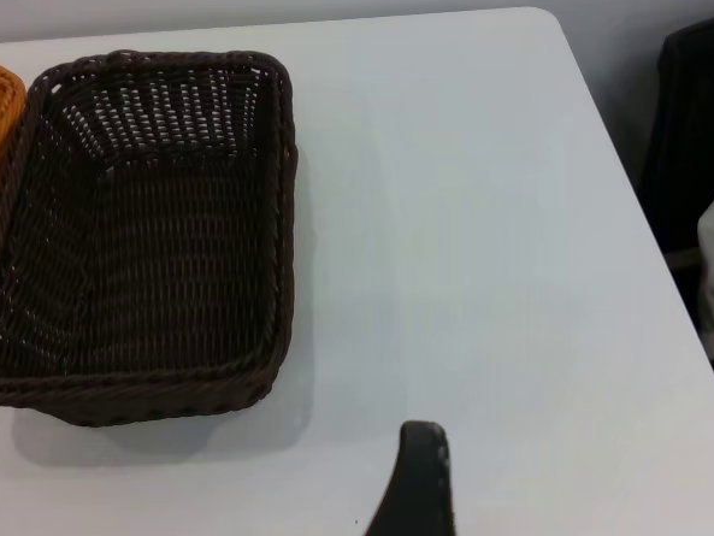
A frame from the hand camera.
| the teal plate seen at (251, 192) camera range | teal plate not visible |
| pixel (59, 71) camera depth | 58.8 centimeters |
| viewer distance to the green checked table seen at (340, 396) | not found |
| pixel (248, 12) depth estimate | 74.7 centimeters |
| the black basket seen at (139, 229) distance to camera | 58.3 centimeters |
